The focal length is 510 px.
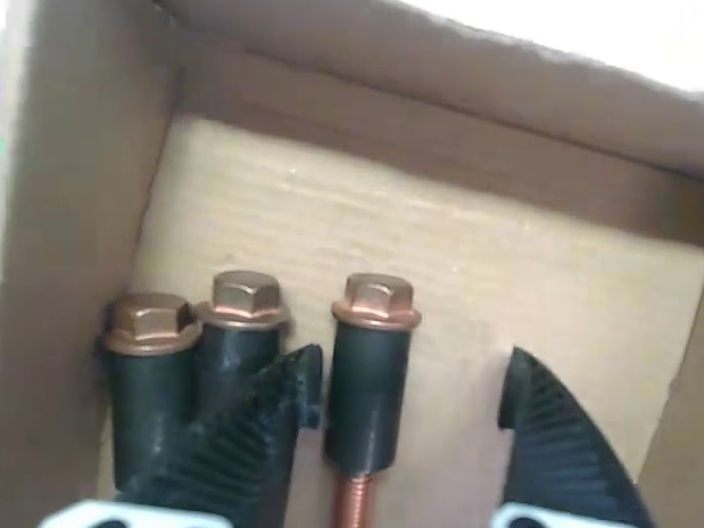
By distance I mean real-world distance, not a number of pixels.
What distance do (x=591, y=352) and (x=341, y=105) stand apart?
0.090 meters

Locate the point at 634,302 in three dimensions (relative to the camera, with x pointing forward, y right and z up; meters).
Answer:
(0.133, 0.074, -0.010)

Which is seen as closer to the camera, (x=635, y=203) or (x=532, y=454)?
(x=532, y=454)

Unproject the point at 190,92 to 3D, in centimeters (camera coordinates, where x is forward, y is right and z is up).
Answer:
(11.8, -3.7, 3.9)

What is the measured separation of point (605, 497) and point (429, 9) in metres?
0.078

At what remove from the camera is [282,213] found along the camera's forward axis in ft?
0.410

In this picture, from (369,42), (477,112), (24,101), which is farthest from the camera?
(477,112)

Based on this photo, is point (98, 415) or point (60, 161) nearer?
point (60, 161)

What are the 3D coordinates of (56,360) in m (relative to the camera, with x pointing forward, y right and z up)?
(0.095, -0.054, -0.018)

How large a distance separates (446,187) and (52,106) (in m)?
0.083

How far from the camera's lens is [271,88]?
0.396ft

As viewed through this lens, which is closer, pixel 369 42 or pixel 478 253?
pixel 369 42

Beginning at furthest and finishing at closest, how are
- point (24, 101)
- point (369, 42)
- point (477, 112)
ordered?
point (477, 112)
point (369, 42)
point (24, 101)

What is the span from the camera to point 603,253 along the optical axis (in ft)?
0.427

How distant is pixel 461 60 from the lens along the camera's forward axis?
0.089m

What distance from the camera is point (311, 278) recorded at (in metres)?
0.128

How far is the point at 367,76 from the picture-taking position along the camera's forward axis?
113 mm

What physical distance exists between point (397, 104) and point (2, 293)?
88mm

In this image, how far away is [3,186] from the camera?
69mm

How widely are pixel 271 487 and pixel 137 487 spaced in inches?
0.84

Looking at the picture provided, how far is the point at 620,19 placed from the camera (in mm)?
78

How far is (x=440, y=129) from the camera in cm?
12.4

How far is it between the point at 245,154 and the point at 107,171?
34 millimetres
